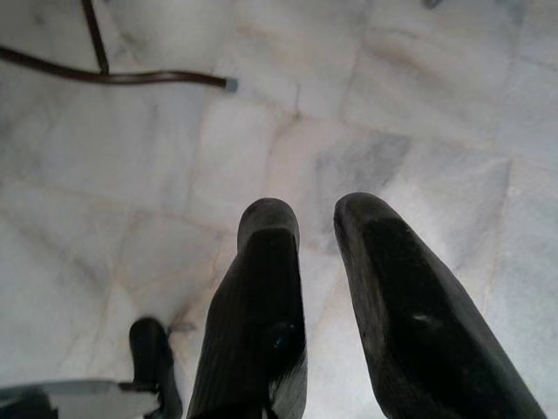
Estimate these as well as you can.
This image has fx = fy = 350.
1. Are the camera and the spot at pixel column 173, row 290 separated by more than 50 centimetres?
Yes
2. I need to know: is the spot at pixel column 114, row 285 over 48 centimetres from the camera?
Yes
3. How far does the spot at pixel column 157, row 189 lie from the point of view of this shot in centimetres? Reply in plain English.
The depth is 66.1 centimetres.
4. Camera distance of the spot at pixel column 105, row 353 in centimetres? Reply in plain English.
Roughly 61.2 centimetres.
5. Range to the spot at pixel column 357, row 31 in centimetres? Reply in plain English.
I'd say 69.2 centimetres.
